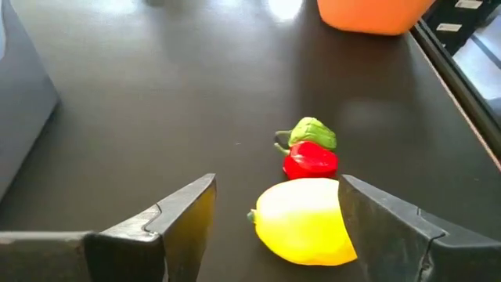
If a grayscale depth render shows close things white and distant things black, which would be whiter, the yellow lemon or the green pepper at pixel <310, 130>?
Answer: The yellow lemon.
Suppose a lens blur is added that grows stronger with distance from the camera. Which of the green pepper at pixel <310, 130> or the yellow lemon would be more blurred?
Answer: The green pepper.
